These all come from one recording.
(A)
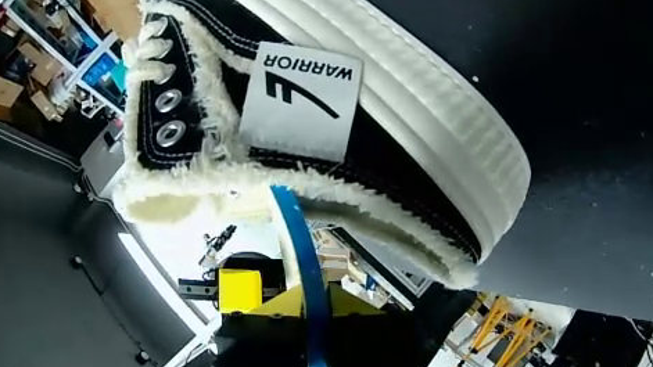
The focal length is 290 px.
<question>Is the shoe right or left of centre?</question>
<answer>Right</answer>
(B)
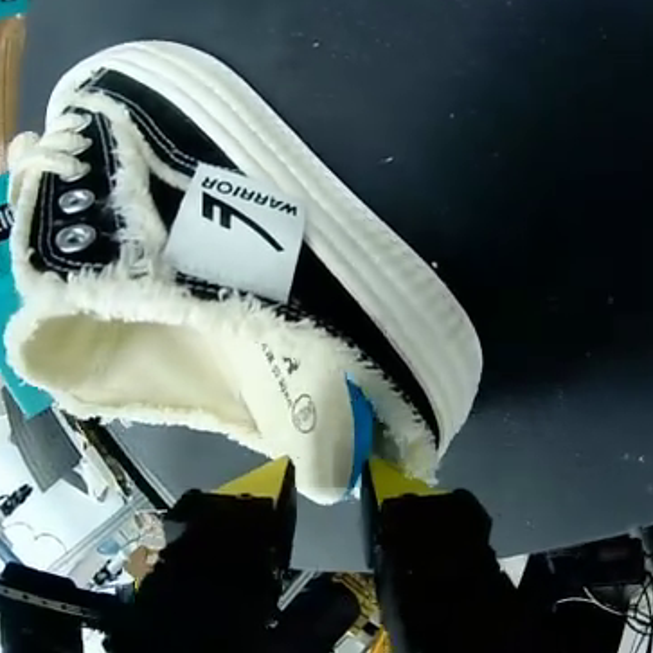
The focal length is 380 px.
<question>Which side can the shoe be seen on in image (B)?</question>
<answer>Left</answer>
